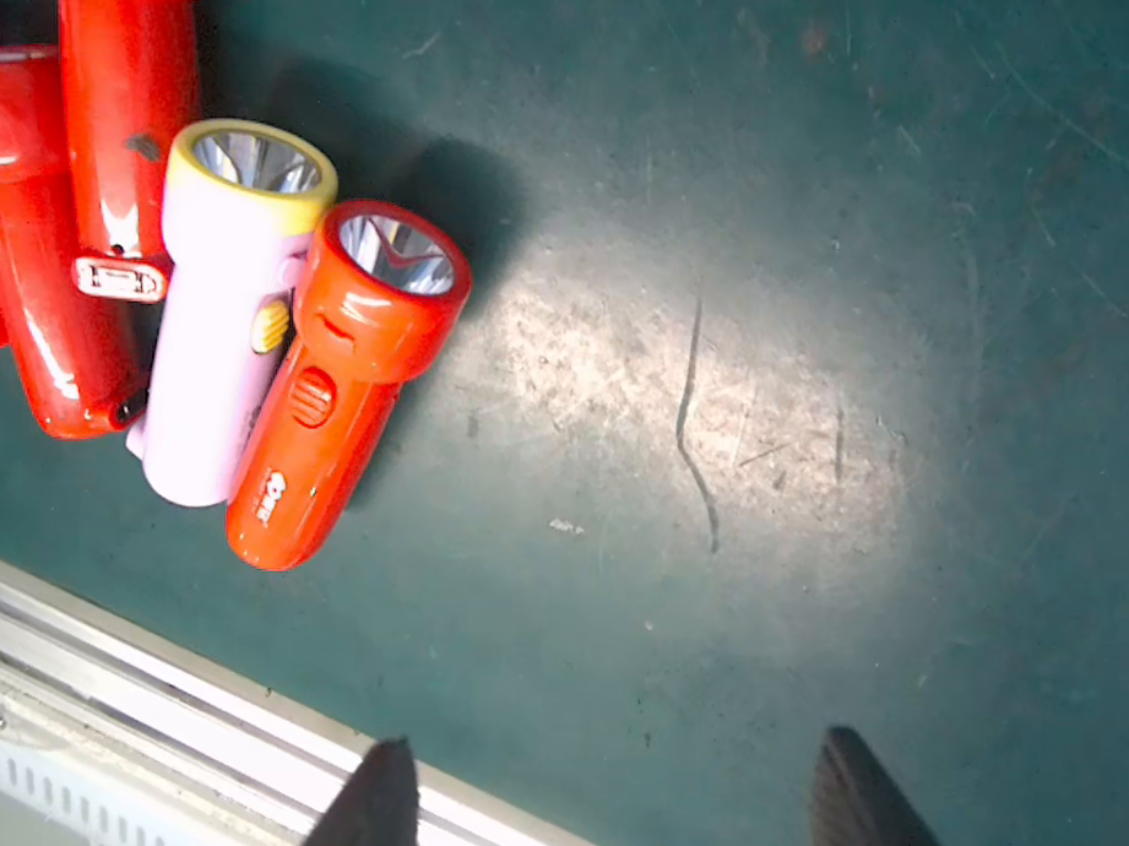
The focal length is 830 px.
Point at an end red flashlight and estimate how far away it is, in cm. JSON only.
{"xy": [383, 288], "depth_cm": 22.2}
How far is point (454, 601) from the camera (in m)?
0.303
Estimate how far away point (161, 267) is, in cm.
25.1
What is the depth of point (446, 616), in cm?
30.7
